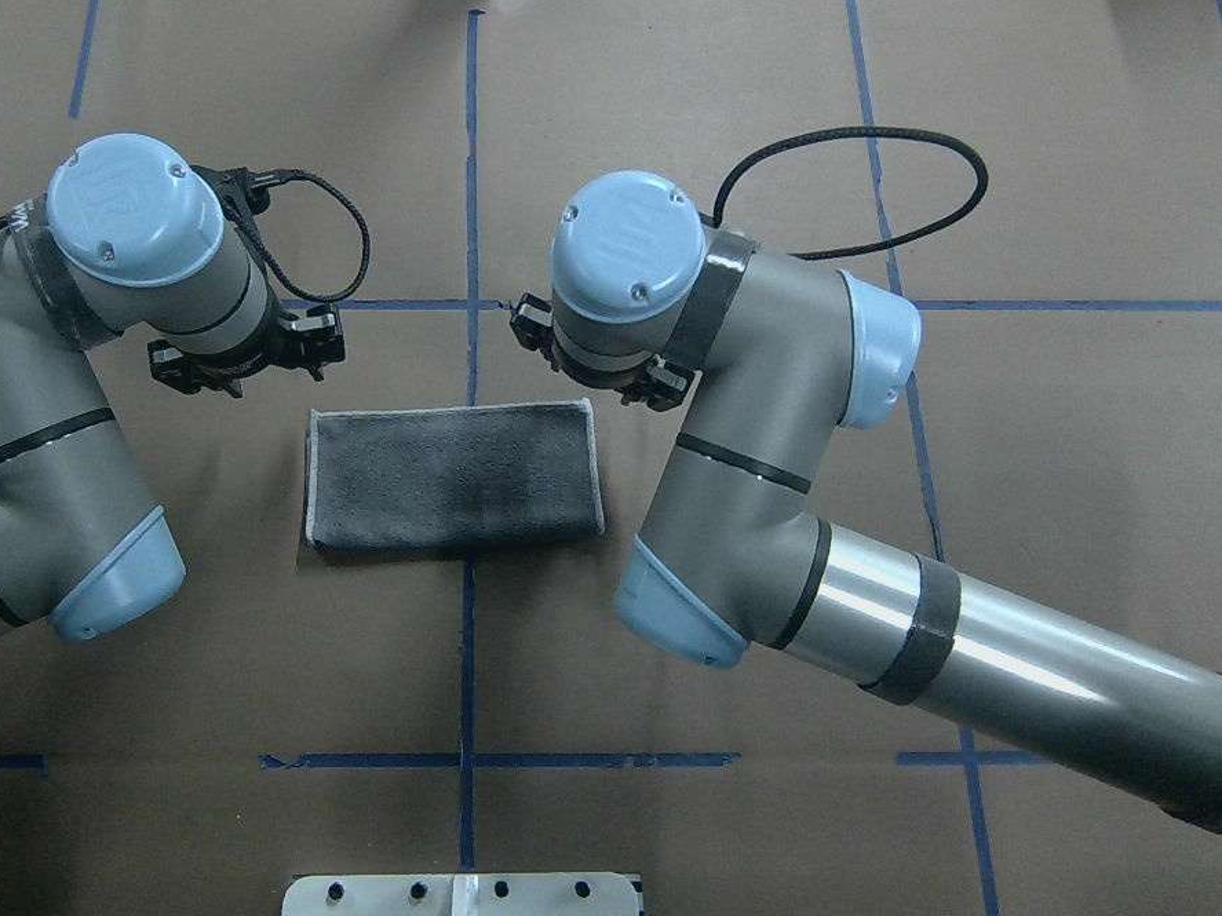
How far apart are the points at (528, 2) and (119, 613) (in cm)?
79.0
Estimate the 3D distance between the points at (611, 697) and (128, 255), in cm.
50.6
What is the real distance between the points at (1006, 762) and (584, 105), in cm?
70.2
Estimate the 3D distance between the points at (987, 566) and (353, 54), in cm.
77.5
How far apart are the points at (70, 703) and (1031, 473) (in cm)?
83.2
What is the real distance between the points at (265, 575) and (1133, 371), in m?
0.80
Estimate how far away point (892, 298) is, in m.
0.50
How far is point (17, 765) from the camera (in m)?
0.75
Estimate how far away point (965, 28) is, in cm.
101.9
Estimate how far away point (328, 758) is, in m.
0.76
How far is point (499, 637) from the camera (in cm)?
78.9
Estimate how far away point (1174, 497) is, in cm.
83.4
